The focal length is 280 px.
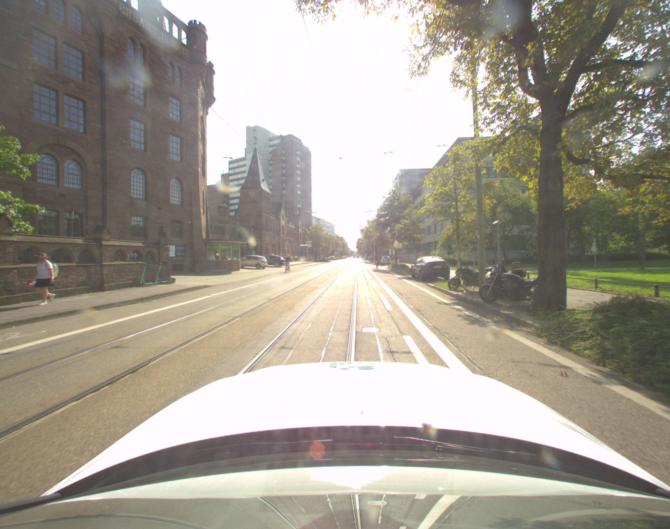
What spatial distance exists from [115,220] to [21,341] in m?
19.4

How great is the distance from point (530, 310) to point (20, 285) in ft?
51.1

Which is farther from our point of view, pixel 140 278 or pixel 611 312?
pixel 140 278

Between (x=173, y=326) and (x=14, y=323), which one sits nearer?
(x=173, y=326)

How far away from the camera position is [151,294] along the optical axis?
12450mm

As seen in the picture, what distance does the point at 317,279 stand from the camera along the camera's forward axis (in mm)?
19209

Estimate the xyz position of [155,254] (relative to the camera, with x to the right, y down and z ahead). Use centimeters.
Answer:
(-989, -57, 1607)

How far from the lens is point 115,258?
13.6 m

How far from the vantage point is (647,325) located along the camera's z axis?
3.82m

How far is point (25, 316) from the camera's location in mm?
7852

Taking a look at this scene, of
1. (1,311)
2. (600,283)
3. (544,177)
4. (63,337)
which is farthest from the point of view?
(600,283)

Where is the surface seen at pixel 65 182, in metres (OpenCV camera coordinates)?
(-17.91, -5.43, 19.49)

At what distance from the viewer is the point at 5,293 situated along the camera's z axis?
9331 millimetres

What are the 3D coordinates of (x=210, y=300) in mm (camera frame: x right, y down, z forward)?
(-4542, 1304, 10607)

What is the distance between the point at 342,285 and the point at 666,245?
135 feet

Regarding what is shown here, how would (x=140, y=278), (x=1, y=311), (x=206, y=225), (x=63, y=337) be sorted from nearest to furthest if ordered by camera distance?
(x=63, y=337), (x=1, y=311), (x=140, y=278), (x=206, y=225)

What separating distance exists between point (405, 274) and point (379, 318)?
16752 millimetres

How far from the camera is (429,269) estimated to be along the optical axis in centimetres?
1715

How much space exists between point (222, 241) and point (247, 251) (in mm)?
12894

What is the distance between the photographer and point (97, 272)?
41.1 ft

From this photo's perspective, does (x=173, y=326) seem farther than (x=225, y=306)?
No

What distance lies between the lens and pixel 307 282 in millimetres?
17146

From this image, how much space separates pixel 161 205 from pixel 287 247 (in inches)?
1492
